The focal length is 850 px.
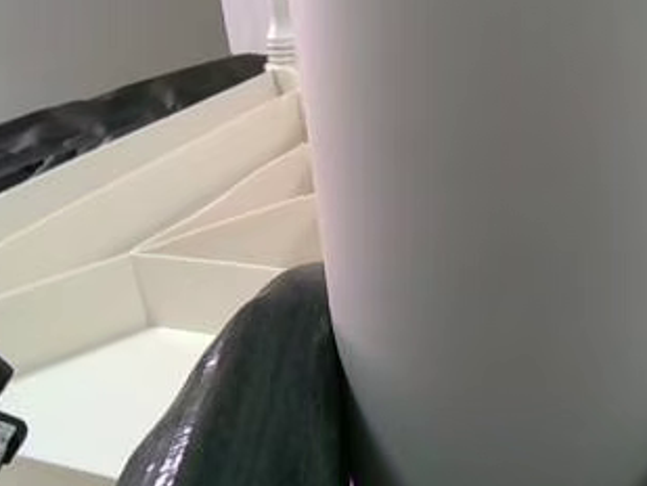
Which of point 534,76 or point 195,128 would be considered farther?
point 195,128

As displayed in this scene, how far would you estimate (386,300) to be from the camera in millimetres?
67

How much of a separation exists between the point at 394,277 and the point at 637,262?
0.72 inches

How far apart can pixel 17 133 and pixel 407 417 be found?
2.278ft

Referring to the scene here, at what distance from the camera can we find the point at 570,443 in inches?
2.55

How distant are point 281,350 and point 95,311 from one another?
0.330 meters

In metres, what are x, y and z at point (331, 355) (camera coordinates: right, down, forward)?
(0.001, 0.010, 0.076)

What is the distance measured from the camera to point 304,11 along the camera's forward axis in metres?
0.066

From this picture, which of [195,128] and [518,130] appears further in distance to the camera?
[195,128]

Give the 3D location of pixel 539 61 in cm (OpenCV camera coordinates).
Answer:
(1.5, -1.2, 5.5)

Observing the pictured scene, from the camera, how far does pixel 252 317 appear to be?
0.078 m

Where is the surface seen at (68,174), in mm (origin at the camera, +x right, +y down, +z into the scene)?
(-129, -36, 452)

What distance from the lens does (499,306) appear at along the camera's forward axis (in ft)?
0.202

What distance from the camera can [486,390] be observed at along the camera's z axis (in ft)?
0.212

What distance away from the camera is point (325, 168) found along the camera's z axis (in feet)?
0.226

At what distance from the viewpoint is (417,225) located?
6.2 cm

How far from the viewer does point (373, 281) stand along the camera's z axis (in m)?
0.067

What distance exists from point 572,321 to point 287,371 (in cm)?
2.4

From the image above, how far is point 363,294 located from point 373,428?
0.043ft
